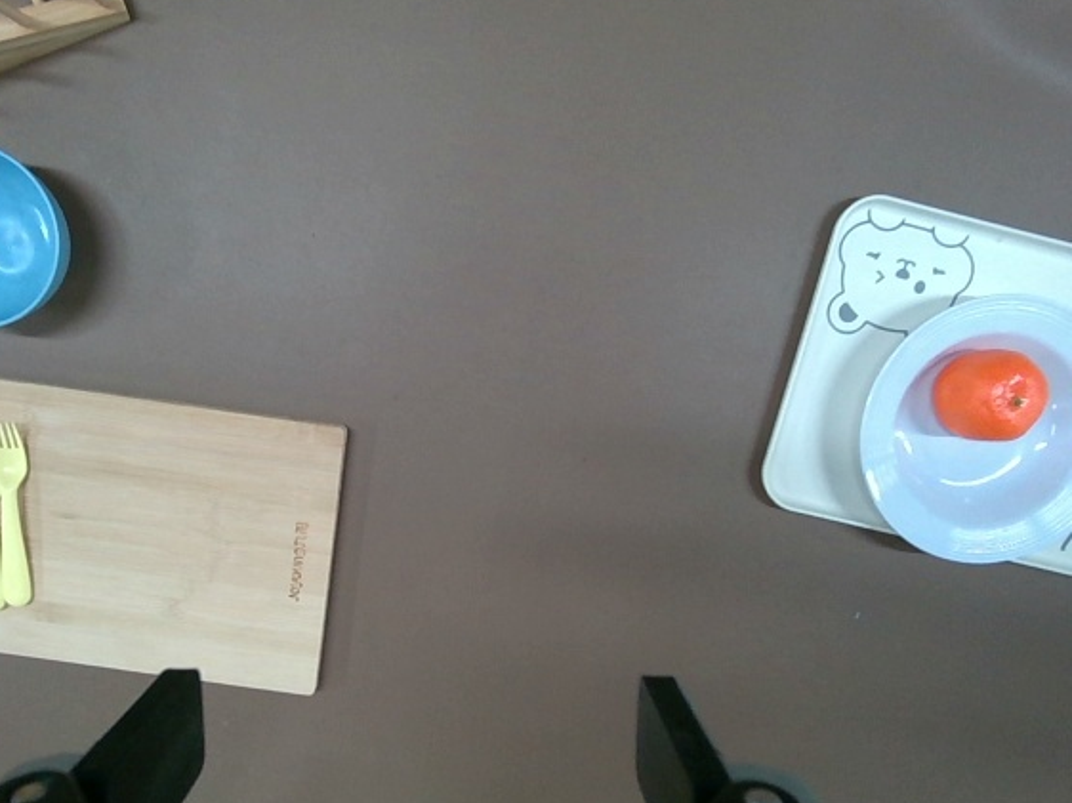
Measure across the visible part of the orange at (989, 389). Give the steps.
Real span ≈ 7.1 cm
Edges: (989, 350), (989, 439)
Span in pixels = 439 - 350 = 89 px
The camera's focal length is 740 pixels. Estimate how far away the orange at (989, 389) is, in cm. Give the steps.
Distance = focal length × real span / span in pixels = 740 × 7.1 / 89 = 59.0 cm
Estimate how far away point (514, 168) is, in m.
0.590
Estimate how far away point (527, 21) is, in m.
0.573
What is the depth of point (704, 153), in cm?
59.0
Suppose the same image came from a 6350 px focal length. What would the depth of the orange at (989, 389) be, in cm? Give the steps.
Distance = focal length × real span / span in pixels = 6350 × 7.1 / 89 = 506.6 cm
